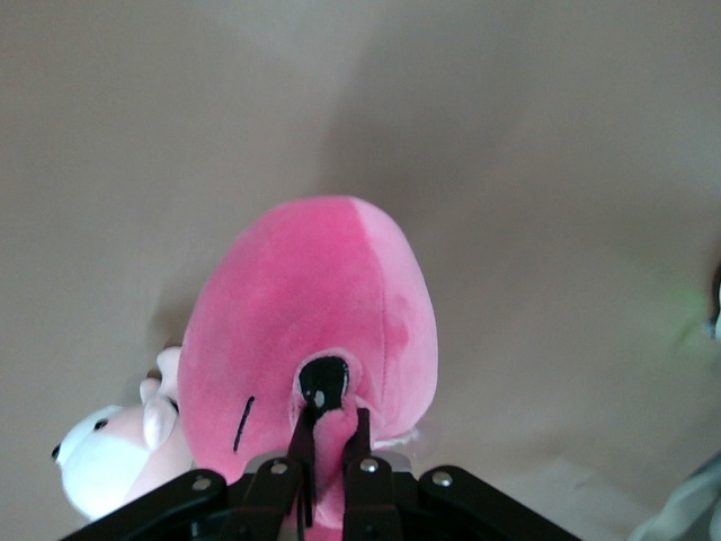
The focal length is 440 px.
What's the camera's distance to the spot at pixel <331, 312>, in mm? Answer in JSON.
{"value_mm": 167}

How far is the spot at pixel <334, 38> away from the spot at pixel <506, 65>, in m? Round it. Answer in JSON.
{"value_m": 0.16}

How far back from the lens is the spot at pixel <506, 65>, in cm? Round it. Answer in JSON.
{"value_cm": 40}

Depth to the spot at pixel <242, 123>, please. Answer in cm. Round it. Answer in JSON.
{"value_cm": 40}

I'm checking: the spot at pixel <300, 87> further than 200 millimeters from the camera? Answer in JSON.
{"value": true}

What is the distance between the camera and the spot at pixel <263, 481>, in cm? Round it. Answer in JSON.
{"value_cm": 11}

